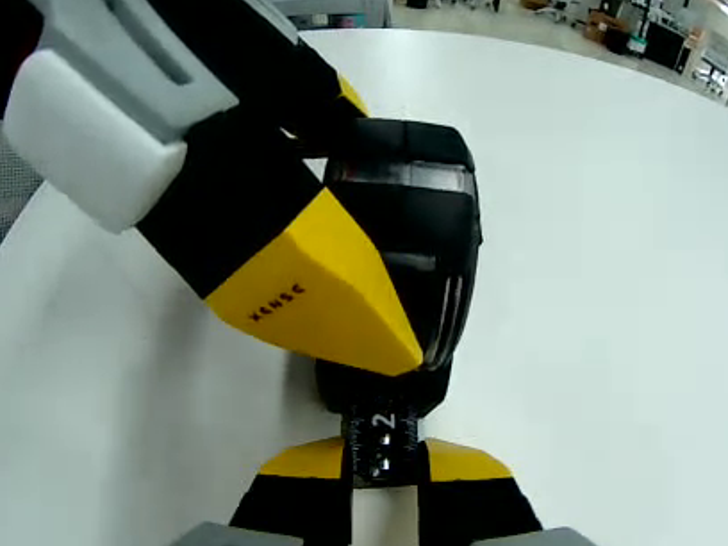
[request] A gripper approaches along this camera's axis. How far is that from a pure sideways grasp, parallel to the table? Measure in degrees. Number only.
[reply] 52
